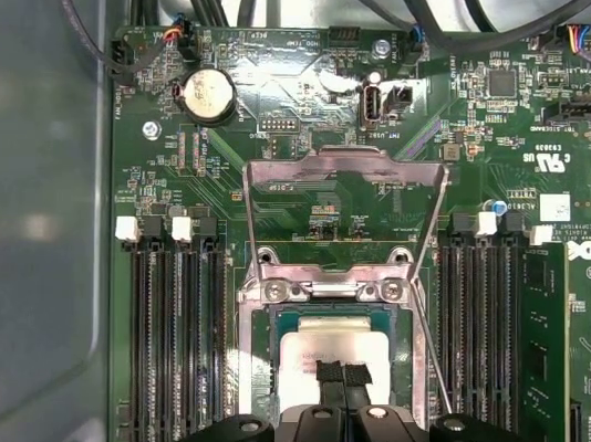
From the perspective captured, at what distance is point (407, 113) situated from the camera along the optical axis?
182 mm

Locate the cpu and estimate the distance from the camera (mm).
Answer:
[330, 340], 173 mm

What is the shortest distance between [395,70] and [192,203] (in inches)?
4.02

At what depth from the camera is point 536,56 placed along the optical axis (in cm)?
18.1

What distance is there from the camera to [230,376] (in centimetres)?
18.0

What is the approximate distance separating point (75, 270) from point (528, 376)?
17.7 centimetres

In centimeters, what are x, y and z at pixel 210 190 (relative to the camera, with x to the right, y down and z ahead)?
(-3.5, -1.3, 18.2)

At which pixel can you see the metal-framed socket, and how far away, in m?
(253, 290), 0.179 m

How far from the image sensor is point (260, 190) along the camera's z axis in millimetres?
182

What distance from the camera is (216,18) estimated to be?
194 mm

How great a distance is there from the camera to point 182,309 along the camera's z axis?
180mm

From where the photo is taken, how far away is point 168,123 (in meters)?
0.18

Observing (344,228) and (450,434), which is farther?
(344,228)

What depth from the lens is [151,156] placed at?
0.18 meters

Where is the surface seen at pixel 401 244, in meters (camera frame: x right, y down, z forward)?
(0.044, 0.010, 0.181)

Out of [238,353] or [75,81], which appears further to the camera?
[238,353]

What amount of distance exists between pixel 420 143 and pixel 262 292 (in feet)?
0.29

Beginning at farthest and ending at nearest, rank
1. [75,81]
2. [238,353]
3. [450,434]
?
[238,353], [75,81], [450,434]
